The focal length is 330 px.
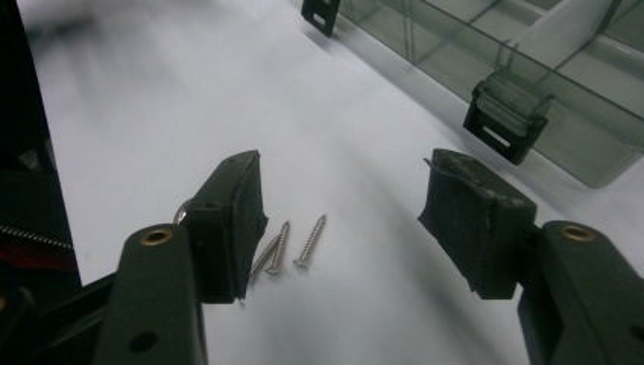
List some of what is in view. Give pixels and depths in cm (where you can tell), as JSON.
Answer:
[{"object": "nut", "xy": [183, 210]}, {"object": "white table", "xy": [151, 107], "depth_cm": 21.1}, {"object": "clear compartment box", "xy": [530, 69]}]

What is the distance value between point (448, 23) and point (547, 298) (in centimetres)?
9.8

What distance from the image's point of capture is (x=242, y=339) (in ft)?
0.426

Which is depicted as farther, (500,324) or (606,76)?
(606,76)

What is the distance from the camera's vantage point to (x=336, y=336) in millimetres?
121

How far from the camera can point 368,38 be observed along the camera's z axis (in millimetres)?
183

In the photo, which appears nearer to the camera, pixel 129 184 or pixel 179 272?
pixel 179 272

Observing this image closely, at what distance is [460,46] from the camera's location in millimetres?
121

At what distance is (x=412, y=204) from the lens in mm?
134

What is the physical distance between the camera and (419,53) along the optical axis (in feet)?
0.490

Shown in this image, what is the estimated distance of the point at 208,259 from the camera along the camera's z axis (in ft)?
0.241

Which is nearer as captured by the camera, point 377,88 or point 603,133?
point 603,133

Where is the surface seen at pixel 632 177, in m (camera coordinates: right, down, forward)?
(0.112, -0.002, 0.118)

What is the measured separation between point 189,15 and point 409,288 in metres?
0.244

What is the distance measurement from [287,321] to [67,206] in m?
0.156

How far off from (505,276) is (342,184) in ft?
0.262

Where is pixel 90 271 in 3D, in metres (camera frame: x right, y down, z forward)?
(-0.117, 0.045, 0.166)

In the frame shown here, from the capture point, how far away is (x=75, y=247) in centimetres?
17.7
